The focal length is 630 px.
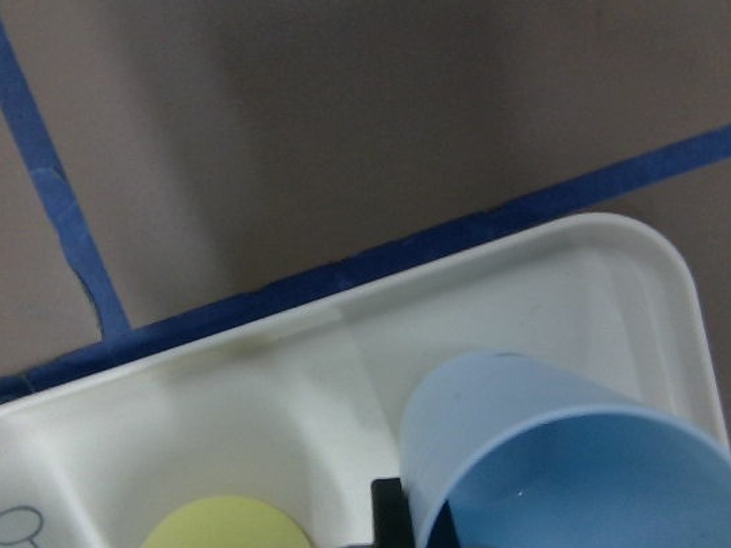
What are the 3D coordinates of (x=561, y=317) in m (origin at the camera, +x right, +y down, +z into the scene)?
(0.063, 0.014, 0.201)

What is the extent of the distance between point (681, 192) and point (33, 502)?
0.749 ft

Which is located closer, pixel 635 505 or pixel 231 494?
pixel 635 505

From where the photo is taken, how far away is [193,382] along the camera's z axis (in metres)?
0.194

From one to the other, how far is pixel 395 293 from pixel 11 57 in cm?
13.0

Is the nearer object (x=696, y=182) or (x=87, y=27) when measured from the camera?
(x=87, y=27)

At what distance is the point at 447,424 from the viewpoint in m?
0.156

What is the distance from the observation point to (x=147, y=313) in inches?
7.55

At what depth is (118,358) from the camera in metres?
0.193

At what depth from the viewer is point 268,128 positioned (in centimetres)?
18.7

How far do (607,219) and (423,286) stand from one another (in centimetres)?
5.9

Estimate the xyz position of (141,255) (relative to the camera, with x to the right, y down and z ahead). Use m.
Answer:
(-0.068, -0.005, 0.189)

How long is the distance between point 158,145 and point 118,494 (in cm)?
11.0

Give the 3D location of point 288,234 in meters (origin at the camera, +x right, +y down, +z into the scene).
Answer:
(-0.024, -0.012, 0.192)

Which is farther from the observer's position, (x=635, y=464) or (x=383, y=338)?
(x=383, y=338)

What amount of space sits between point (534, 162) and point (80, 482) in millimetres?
174

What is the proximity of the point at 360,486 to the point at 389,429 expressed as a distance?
2.2cm

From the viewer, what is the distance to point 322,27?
0.184 metres

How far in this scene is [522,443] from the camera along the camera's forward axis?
0.202 meters

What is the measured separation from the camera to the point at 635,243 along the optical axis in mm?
196

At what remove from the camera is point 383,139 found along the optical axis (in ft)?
0.624
